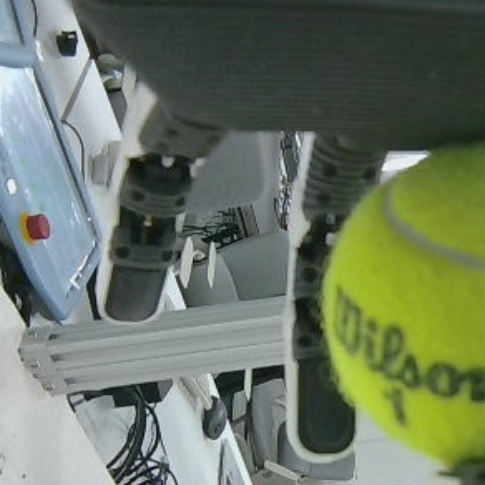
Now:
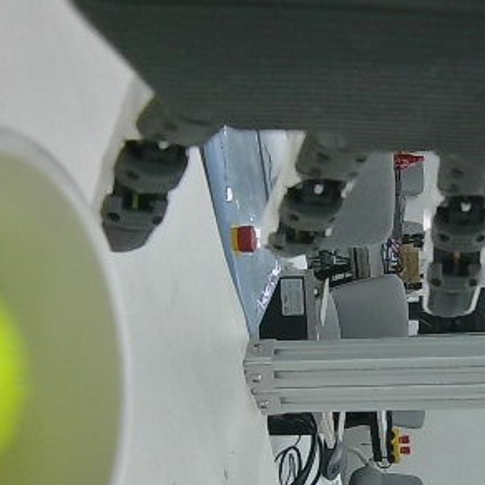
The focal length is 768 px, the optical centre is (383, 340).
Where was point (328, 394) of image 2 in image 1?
[107, 370]
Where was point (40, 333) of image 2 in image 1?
out of view
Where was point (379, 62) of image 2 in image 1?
on the gripper
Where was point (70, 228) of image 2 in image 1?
out of view
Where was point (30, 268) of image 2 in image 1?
out of view
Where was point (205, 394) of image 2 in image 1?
out of view
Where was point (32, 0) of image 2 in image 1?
out of view
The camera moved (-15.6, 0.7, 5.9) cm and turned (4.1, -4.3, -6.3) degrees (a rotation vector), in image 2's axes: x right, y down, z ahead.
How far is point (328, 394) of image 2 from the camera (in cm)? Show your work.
Match in image 1: (107, 370)
Lens distortion: small
Corrected for the turn = (107, 370) rotated by (-4.1, 4.3, 6.3) degrees = (165, 397)
Shift in x = 165 − 328 = -163 px
Pixels from centre = 165 − 383 = -218 px
Depth = (focal length × move right − pixels from centre × move ahead) ÷ shift = (768 × (-15.6) − (-218) × 5.9) ÷ (-163) = (-11980.8 − (-1286.2)) ÷ (-163) = -10694.6 ÷ (-163) = 65.6 cm
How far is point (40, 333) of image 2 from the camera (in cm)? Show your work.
Match in image 1: out of view, so can't triangulate
Depth ≈ 19.7 cm
